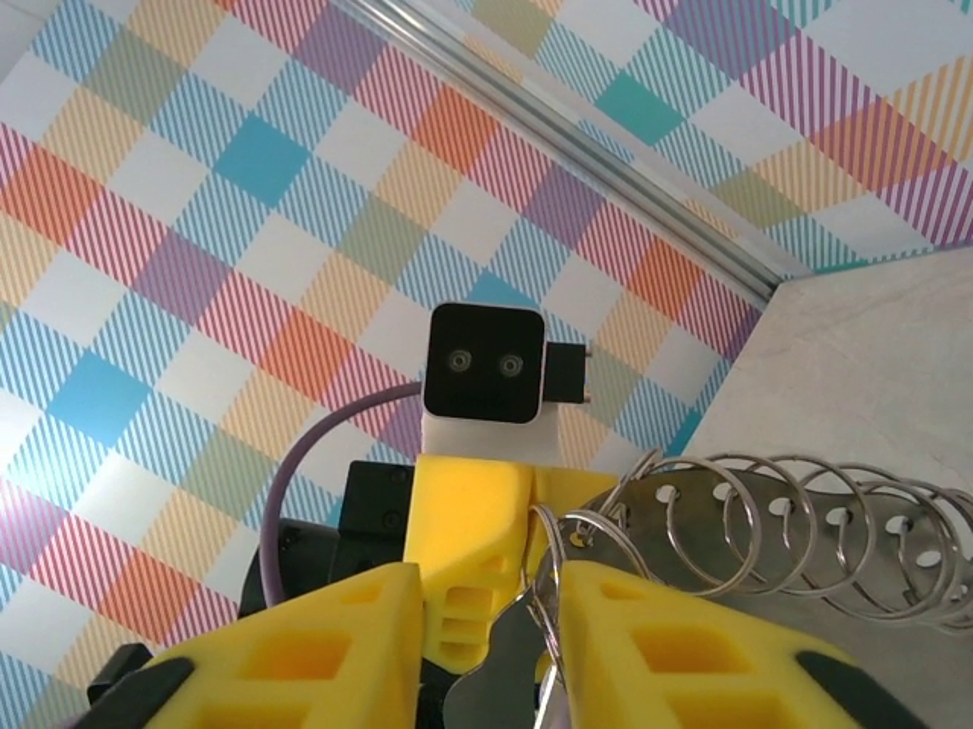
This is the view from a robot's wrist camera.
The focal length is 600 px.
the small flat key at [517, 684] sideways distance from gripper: 0.7 cm to the right
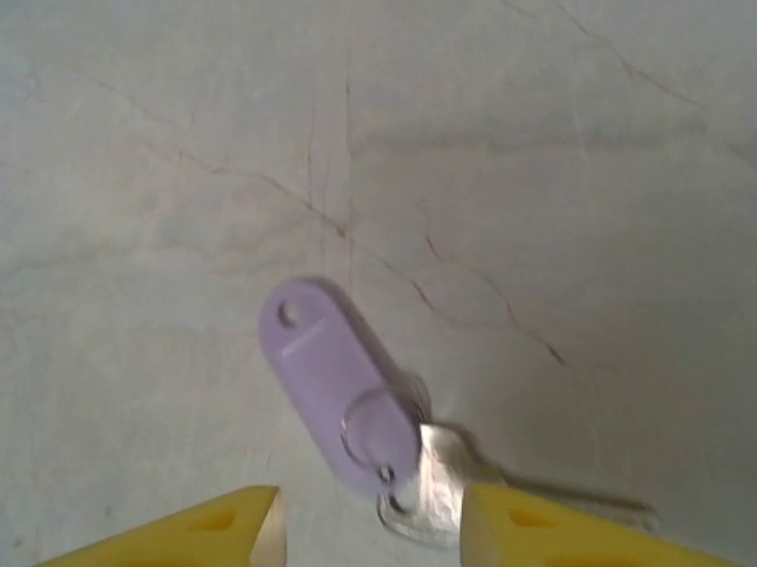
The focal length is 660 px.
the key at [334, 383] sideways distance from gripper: 0.7 cm to the left
